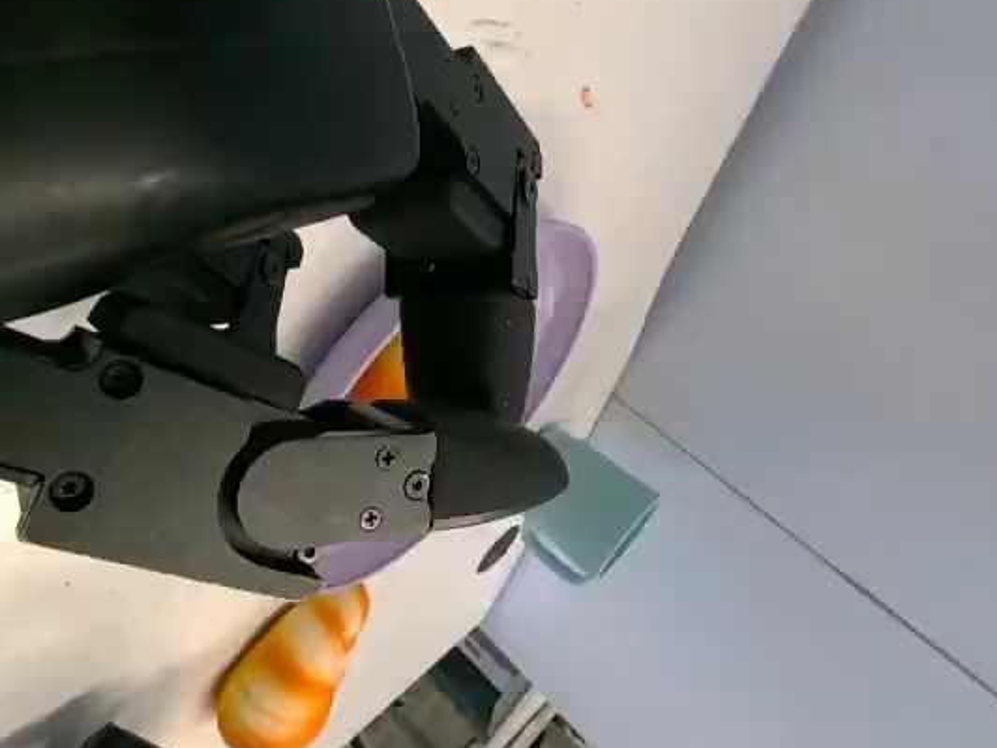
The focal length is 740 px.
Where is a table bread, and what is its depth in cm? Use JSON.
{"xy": [295, 677], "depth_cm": 35.4}
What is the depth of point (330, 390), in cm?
24.5
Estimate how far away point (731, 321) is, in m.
0.519
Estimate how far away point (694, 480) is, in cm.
57.7
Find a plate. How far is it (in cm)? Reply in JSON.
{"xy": [566, 287], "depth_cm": 36.1}
